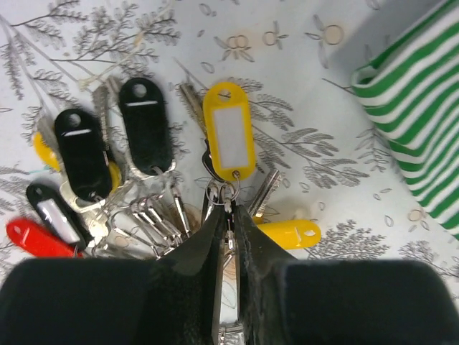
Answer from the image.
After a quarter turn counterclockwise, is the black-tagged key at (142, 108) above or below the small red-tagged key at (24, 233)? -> Above.
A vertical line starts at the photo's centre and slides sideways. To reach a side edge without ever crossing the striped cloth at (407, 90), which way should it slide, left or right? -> Left.
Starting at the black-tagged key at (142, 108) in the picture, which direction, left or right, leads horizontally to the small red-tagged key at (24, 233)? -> Left.
